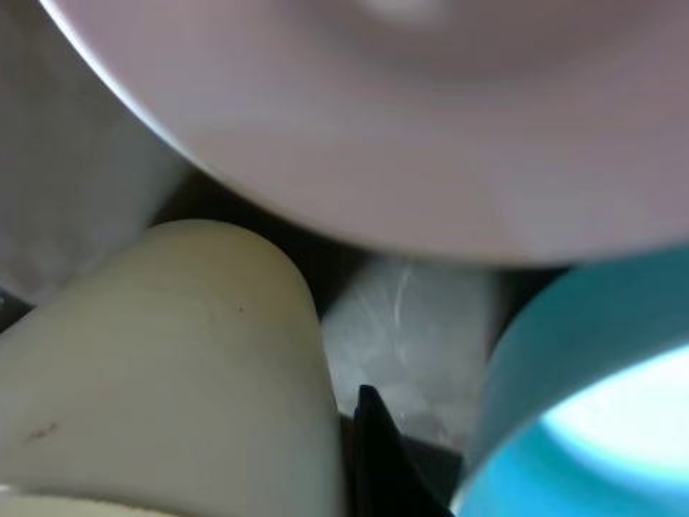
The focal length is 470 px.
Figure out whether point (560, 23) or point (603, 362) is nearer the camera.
Point (603, 362).
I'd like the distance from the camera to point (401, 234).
Roughly 2.5 inches.
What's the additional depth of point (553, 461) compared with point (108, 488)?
Roughly 3.6 inches.
